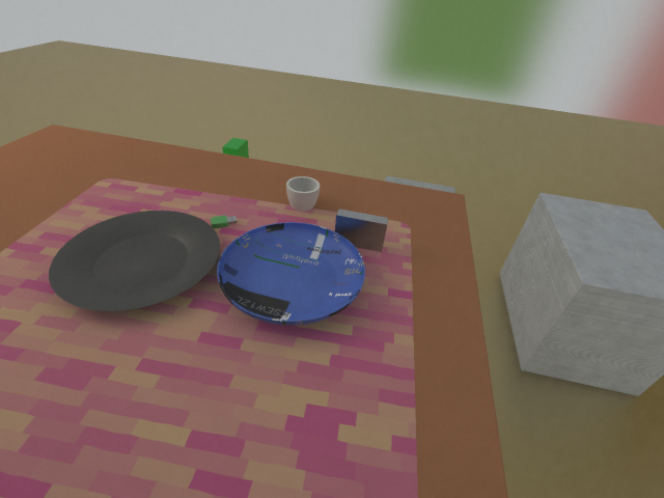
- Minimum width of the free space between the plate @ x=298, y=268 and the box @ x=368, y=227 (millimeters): 5 mm
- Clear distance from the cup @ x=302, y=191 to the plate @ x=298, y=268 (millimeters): 54 mm
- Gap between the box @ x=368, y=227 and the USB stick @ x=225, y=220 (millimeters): 133 mm
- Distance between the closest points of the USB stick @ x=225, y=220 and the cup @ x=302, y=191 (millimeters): 79 mm
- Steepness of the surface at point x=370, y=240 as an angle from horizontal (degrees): 90°
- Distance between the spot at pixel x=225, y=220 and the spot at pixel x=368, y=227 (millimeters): 189 mm
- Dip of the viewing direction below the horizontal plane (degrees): 39°
